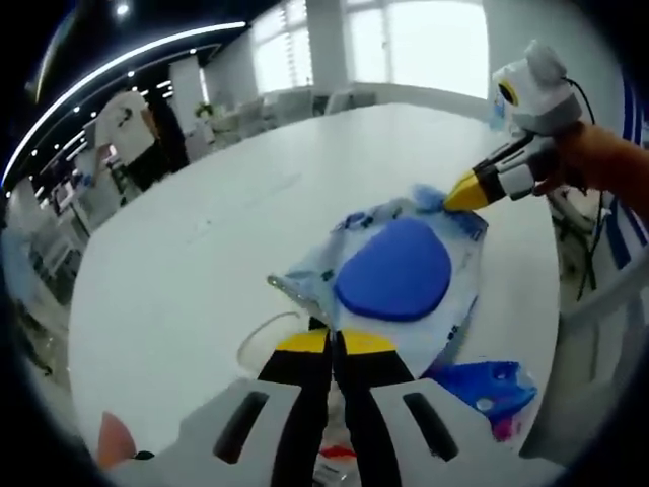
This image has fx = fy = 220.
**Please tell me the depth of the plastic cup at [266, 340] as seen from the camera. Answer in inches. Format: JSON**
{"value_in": 8.0}

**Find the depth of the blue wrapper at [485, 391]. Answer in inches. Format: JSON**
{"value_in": 4.9}

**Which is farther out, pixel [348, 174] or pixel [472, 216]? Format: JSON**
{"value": "pixel [348, 174]"}

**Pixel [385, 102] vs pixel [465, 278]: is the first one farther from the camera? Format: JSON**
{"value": true}

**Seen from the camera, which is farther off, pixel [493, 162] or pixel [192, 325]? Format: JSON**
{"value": "pixel [192, 325]"}

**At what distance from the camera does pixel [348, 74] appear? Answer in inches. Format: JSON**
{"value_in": 84.7}

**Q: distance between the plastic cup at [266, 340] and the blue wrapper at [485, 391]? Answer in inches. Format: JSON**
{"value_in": 9.0}

